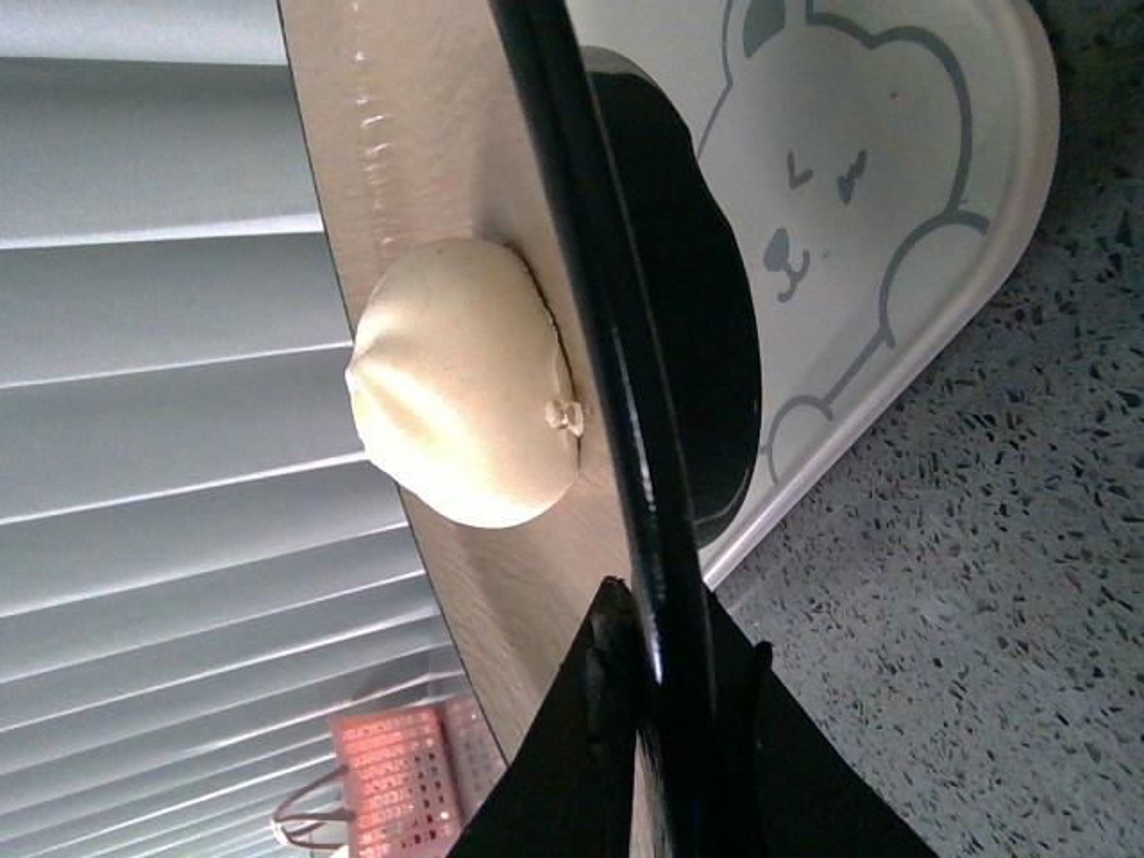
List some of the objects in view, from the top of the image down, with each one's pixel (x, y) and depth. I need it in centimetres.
1. white bear tray: [878, 170], 14.1 cm
2. beige round pouch: [460, 383], 14.2 cm

